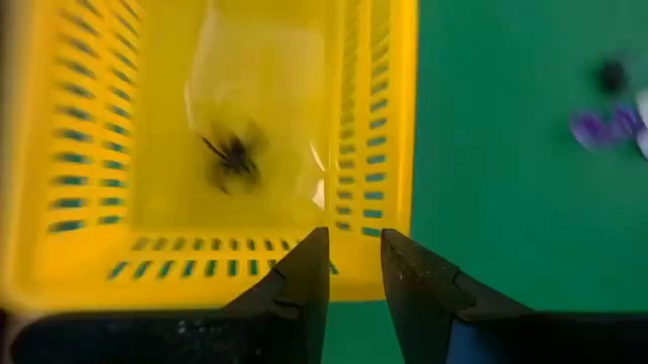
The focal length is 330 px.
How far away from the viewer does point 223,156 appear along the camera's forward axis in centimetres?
14.7

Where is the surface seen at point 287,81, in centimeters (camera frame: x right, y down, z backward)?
(-1.9, -4.9, -15.4)

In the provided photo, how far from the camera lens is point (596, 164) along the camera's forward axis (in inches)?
7.36

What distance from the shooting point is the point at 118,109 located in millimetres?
134

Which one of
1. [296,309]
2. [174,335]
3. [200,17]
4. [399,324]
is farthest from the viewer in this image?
[200,17]

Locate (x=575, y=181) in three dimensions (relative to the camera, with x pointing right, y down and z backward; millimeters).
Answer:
(141, -2, -184)

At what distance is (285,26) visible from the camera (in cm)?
15.6

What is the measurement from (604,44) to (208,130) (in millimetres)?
229

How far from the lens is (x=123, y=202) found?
0.449 ft

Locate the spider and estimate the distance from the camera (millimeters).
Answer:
(233, 160), 147 millimeters

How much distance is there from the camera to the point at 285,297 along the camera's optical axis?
6.2cm

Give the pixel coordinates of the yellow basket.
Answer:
(380, 120)

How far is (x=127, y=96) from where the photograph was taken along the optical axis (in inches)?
5.42

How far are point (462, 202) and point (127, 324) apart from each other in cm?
16.6

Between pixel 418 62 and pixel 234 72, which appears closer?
pixel 234 72

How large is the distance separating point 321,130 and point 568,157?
0.469 ft

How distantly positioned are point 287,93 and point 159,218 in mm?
80

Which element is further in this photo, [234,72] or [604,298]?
[604,298]

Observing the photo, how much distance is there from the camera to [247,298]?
6.2 cm
